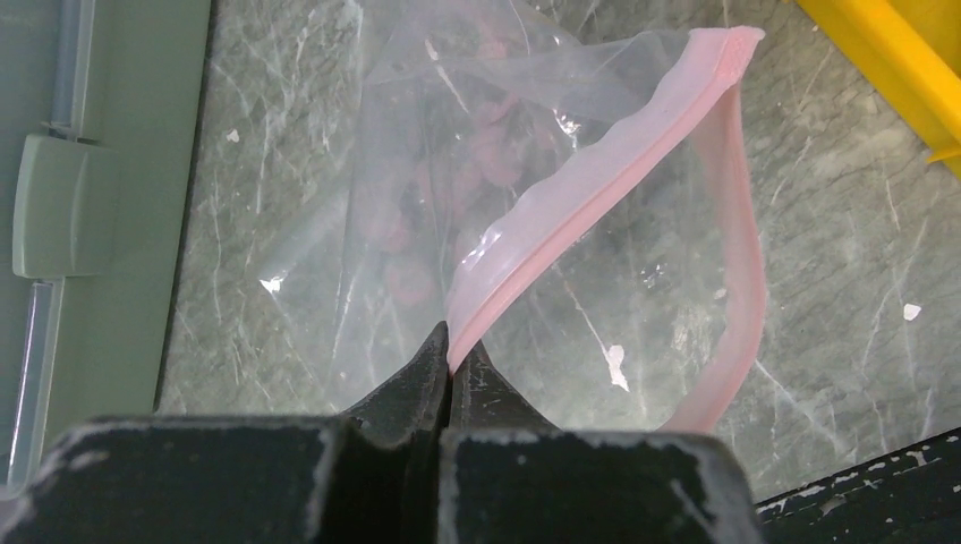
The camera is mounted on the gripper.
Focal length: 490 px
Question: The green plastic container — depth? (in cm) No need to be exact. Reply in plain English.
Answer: Approximately 32 cm.

